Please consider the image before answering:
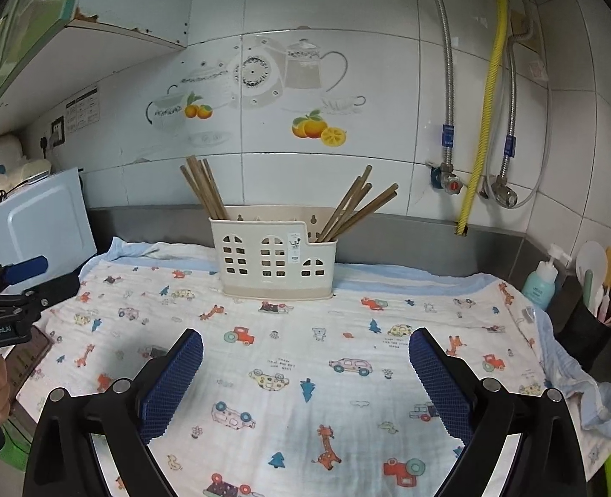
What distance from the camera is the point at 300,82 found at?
40.8cm

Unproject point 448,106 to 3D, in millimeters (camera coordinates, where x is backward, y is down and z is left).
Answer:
(-359, -248, -248)

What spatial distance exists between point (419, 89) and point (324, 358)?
47.8 cm

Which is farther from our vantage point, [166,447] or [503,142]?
[503,142]

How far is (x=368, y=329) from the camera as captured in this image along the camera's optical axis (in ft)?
1.23

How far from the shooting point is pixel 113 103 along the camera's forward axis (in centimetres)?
43.7

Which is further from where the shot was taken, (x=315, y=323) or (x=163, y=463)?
(x=315, y=323)

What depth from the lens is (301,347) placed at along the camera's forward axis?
1.126 feet

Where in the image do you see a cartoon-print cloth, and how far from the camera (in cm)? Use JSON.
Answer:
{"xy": [305, 373], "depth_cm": 30.2}

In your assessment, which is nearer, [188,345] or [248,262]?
[188,345]

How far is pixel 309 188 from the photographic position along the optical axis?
0.50 metres

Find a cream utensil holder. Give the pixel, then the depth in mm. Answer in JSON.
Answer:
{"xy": [277, 260], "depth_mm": 402}

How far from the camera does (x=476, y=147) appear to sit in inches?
16.06

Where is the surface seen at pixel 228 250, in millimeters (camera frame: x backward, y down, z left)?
(-399, 3, 120)

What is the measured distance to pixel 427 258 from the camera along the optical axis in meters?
0.50

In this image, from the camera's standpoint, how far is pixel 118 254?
54.2 cm

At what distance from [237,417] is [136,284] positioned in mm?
360

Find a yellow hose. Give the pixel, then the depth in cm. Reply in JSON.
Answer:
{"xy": [488, 113], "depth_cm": 33.2}

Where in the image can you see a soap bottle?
[541,280]

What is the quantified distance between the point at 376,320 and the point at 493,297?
26.0 centimetres

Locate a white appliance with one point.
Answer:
(36, 224)

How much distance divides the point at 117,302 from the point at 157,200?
0.859 ft
